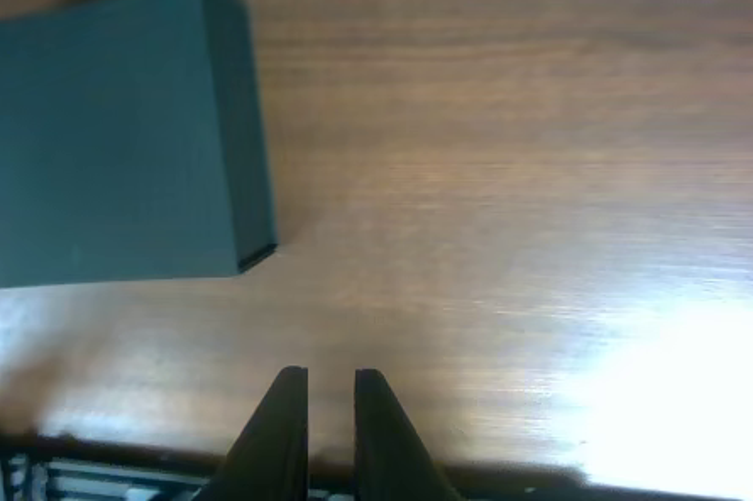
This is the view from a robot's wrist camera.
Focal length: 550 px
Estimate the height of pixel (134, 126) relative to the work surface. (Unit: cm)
~8.5 cm
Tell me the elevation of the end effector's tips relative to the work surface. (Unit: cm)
~31.3 cm
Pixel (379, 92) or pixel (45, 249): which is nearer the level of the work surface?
Pixel (379, 92)
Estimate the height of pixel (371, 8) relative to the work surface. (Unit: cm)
~0.0 cm
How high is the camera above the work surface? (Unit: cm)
~40.1 cm
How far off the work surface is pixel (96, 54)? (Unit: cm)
~8.4 cm
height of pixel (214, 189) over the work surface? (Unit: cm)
~8.5 cm
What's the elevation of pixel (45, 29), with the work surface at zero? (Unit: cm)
~8.4 cm
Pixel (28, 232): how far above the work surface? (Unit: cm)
~8.5 cm
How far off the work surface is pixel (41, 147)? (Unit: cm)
~8.5 cm
